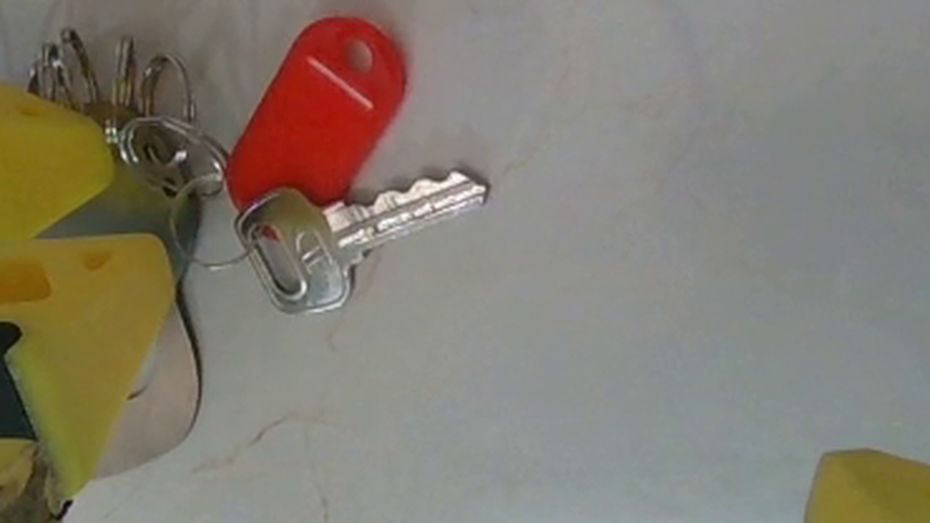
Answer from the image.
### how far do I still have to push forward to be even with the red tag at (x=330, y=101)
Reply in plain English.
8.9 centimeters ahead.

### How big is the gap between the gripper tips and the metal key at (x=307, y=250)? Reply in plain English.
Roughly 9.7 centimeters.

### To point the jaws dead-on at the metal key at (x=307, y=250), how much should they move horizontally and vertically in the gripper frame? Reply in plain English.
Move 2.3 centimeters left and 3.1 centimeters down.

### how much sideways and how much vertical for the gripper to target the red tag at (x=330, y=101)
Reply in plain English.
Just 1.7 centimeters left and 0.0 centimeters up.

